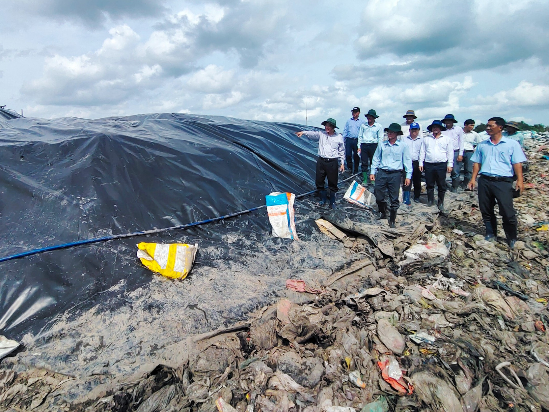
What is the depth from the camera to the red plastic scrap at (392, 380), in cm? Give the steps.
Edge pixels: (379, 361), (410, 394)
Physical span across the view ≈ 35.5 cm
Apparent span = sqrt((410 - 379)^2 + (394 - 361)^2) = 45 px
Focal length ≈ 320 px
Distance = focal length * physical span / apparent span = 320 * 35.5 / 45 = 252.4 cm
